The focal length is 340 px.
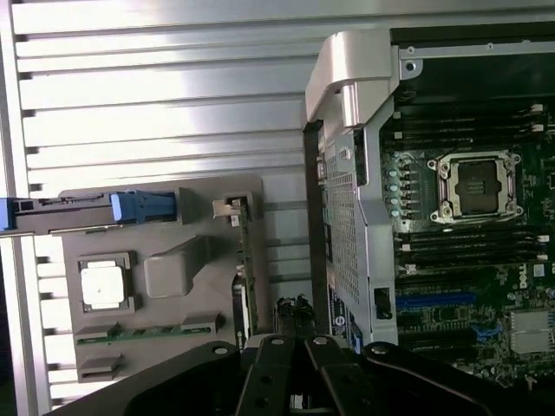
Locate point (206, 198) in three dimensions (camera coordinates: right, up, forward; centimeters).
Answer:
(-7.6, 1.4, 36.9)

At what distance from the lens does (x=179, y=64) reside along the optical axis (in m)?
0.369

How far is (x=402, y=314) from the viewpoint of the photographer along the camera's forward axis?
366 millimetres

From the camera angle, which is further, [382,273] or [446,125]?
[446,125]

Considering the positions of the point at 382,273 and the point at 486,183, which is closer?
the point at 382,273

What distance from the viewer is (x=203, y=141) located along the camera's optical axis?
37.2 cm

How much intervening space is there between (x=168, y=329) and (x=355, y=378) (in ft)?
1.032

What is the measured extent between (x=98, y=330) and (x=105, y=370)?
4.1 centimetres

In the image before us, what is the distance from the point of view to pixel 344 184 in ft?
0.849

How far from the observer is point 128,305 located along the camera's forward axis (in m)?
0.357

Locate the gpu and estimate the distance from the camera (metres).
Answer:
(244,281), 0.307 metres

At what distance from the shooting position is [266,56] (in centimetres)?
37.0

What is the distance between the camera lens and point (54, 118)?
14.50 inches

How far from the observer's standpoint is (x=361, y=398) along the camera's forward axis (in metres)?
0.075

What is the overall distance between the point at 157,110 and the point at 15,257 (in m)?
0.224

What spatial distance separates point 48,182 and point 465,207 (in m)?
0.451

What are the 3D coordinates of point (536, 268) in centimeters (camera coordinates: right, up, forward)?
(28.4, -6.2, 36.9)
